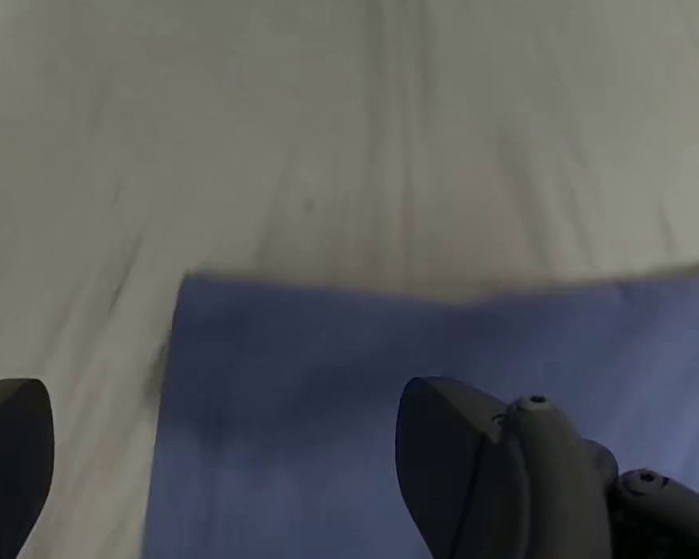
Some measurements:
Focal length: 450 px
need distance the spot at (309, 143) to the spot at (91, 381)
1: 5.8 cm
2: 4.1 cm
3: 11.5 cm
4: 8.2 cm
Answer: 3
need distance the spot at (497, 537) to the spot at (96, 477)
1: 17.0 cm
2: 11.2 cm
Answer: 2
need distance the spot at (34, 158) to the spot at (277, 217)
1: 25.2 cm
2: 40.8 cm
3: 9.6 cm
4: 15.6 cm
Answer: 3
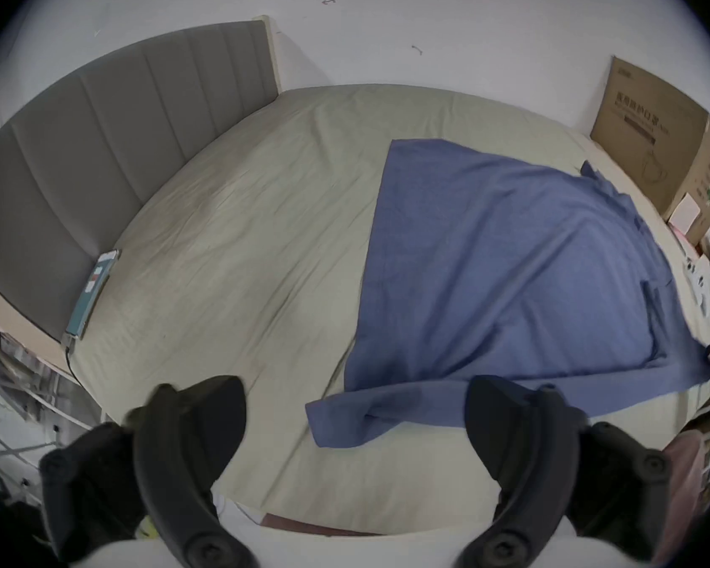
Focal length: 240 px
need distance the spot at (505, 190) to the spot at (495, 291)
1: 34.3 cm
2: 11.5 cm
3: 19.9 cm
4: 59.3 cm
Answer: 3
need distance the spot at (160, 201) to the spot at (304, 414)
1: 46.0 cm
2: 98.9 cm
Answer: 1
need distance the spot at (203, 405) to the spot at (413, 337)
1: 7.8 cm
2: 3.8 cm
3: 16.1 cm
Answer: 3
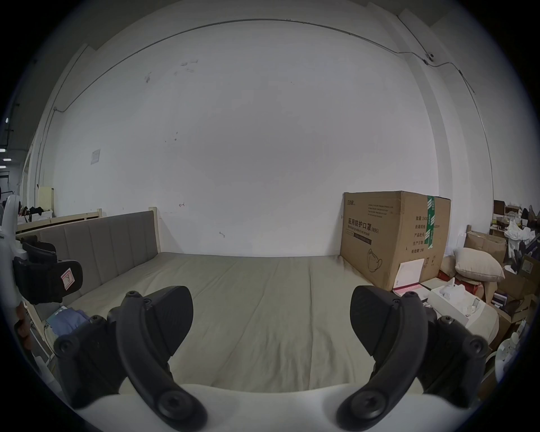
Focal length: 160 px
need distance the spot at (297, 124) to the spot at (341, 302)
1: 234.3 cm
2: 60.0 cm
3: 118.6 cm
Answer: 3
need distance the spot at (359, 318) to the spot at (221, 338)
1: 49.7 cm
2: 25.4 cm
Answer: 1
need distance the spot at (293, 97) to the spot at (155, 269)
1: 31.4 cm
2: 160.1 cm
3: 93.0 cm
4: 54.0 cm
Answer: 2
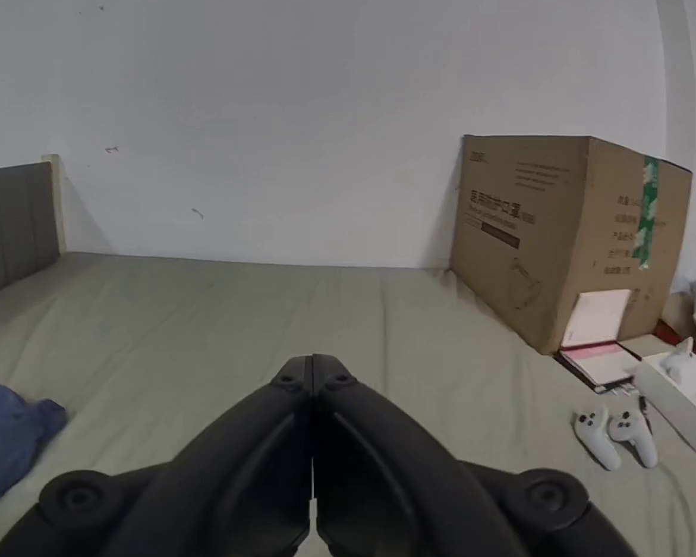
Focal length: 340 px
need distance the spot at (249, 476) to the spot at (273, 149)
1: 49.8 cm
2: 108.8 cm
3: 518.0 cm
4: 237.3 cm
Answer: 2
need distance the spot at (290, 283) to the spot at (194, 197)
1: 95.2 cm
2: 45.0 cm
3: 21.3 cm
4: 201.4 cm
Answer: 2
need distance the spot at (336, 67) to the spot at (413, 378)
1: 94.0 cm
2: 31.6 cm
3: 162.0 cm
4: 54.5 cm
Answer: 1
